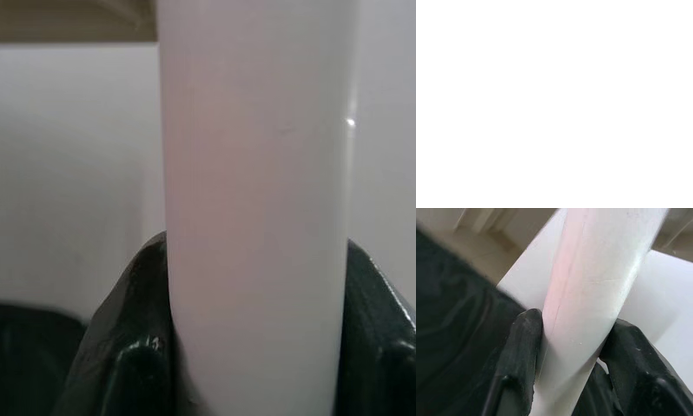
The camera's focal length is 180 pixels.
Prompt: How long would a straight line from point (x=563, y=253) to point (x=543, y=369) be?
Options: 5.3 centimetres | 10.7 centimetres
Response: 5.3 centimetres

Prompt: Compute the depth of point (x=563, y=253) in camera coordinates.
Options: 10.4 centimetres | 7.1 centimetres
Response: 7.1 centimetres

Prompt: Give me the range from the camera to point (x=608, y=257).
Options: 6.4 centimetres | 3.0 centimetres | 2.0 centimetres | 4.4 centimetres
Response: 6.4 centimetres

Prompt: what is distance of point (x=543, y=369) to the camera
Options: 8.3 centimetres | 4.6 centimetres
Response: 8.3 centimetres

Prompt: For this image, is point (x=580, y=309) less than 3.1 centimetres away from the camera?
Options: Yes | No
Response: No

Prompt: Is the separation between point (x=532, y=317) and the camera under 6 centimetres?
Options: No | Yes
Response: No

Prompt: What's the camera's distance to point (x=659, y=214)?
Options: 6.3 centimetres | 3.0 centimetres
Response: 6.3 centimetres

